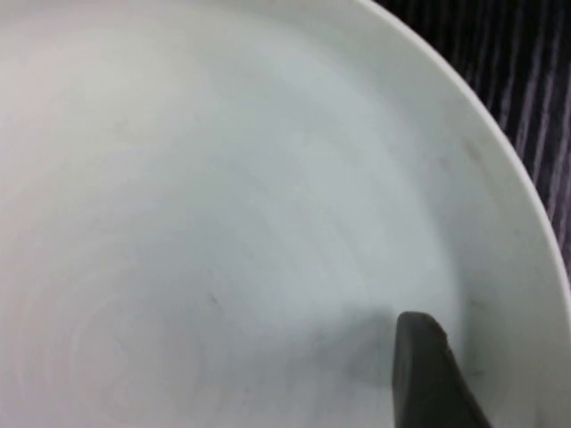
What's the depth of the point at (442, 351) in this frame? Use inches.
3.7 inches
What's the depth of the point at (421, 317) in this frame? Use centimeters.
11.1 centimeters
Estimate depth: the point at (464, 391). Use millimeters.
82 millimeters
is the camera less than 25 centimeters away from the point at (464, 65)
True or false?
true
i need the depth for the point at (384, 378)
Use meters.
0.126 meters
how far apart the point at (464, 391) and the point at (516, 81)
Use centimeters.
9.2 centimeters
